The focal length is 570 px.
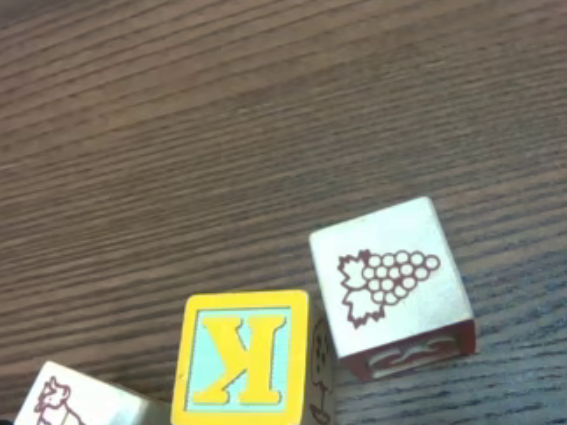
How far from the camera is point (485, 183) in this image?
15.7cm

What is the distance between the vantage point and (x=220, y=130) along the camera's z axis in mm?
194

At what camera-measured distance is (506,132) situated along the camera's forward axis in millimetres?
163

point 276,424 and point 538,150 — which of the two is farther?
point 538,150

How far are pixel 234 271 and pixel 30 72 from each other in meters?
0.130

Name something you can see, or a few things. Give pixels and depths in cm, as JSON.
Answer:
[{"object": "grape cube", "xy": [385, 283], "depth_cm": 12.2}]

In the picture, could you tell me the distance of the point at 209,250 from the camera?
17.3 cm

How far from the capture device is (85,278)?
182mm

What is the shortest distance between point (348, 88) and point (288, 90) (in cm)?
2.0

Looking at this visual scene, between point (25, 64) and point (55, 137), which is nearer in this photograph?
point (55, 137)

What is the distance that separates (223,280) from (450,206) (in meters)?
0.068

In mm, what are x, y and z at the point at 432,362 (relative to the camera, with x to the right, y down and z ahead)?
(37, 37, 137)

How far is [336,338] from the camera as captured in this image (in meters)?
0.119

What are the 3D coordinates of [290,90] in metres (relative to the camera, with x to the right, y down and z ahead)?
(0.003, -0.040, 0.193)

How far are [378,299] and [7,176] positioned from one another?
0.502 feet

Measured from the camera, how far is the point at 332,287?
0.124 m

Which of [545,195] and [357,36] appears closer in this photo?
[545,195]

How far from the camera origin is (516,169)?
157 millimetres
